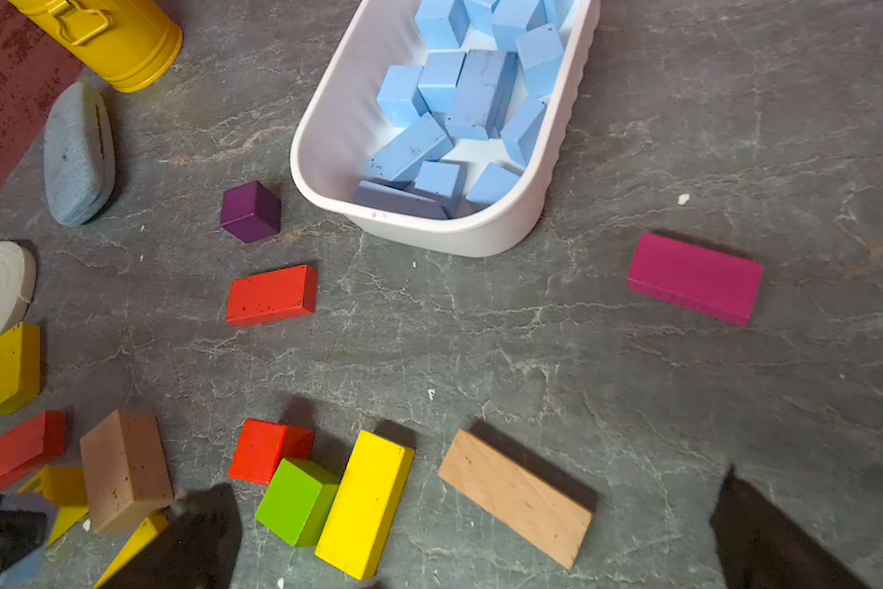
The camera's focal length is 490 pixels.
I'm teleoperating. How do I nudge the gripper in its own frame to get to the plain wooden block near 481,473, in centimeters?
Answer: Move 0.4 centimeters to the right, 11.9 centimeters down and 10.7 centimeters forward.
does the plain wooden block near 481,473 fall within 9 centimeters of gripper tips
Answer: No
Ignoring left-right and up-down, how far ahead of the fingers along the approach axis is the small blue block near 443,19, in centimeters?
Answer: Approx. 33.8 centimeters.
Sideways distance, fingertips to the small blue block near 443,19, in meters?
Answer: 0.024 meters to the left, roughly.
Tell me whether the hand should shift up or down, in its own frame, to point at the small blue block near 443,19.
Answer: In the gripper's own frame, the vertical direction toward the small blue block near 443,19 is up.
